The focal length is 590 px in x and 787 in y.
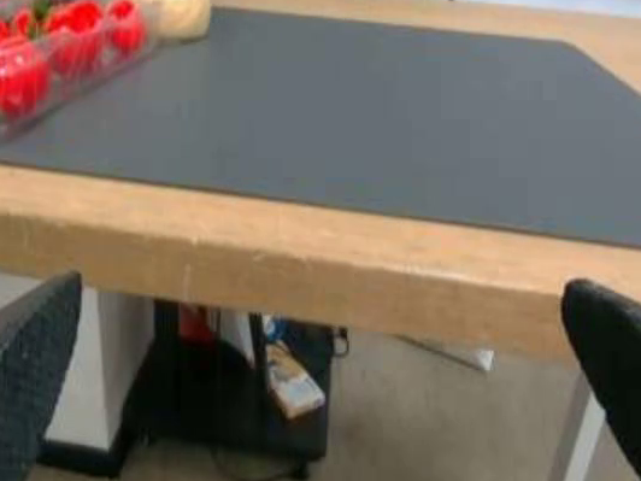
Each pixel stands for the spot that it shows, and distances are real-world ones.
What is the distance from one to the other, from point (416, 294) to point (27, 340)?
0.137 m

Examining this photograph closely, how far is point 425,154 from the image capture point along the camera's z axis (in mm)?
286

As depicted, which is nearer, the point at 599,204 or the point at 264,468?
the point at 599,204

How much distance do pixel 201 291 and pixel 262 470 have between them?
1.027 m

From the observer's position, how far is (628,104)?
411 millimetres

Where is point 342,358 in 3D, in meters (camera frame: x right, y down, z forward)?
(0.051, 0.228, 1.499)

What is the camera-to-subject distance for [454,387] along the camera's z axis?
57.51 inches

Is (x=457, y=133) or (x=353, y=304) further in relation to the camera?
(x=457, y=133)

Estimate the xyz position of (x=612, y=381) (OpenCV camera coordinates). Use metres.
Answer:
(0.053, 0.019, 0.111)

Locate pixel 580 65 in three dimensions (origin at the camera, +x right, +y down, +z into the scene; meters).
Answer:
(0.205, -0.104, 0.490)

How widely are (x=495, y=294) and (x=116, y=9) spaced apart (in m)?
0.301

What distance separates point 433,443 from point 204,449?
0.498 metres

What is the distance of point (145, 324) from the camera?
1257 mm

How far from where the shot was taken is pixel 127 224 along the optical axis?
0.670 ft

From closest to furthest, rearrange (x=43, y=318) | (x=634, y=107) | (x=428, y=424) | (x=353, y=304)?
(x=43, y=318), (x=353, y=304), (x=634, y=107), (x=428, y=424)

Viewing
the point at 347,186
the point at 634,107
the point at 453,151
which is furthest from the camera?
the point at 634,107

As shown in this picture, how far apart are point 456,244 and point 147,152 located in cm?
13.4

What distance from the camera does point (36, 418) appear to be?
0.089 m

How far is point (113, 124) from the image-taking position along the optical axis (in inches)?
11.03

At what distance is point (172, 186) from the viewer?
0.760 ft

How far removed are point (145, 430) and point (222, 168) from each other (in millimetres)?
990

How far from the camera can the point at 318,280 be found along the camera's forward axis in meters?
0.201

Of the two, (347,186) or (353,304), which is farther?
(347,186)
